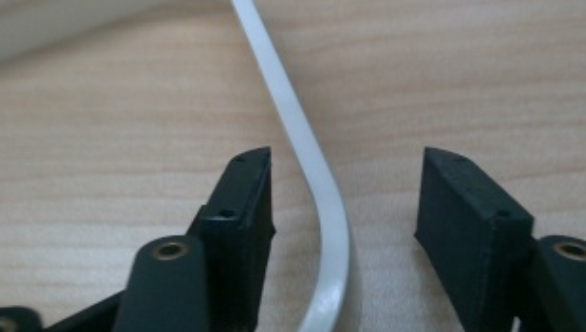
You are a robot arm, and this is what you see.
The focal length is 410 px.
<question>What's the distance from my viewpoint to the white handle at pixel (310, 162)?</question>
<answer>9.8 cm</answer>
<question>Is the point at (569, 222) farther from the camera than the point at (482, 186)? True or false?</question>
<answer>True</answer>
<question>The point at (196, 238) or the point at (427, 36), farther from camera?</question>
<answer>The point at (427, 36)</answer>
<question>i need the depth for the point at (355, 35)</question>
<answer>15.9 cm</answer>
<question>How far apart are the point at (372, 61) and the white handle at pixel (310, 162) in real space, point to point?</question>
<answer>7.0 cm</answer>
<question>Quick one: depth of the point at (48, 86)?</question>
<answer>17.3 cm</answer>
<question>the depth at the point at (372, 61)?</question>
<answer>15.1 cm</answer>
